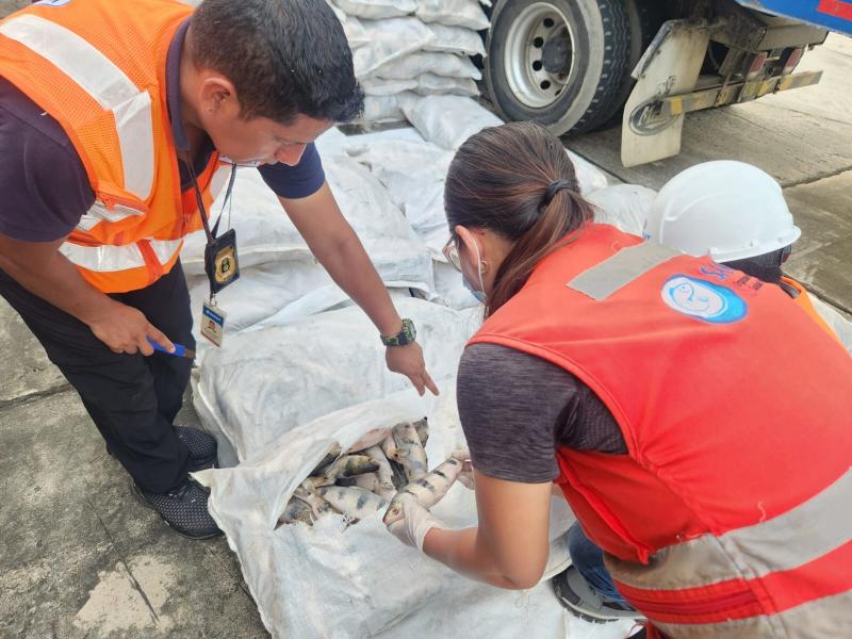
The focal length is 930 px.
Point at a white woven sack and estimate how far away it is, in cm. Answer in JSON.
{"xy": [428, 66], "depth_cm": 376.4}
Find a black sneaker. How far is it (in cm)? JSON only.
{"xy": [195, 446], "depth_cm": 243.4}
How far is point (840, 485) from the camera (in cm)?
145.9
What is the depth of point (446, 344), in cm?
255.4
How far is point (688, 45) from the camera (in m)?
3.641
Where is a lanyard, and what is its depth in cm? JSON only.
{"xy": [212, 233], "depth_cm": 193.0}
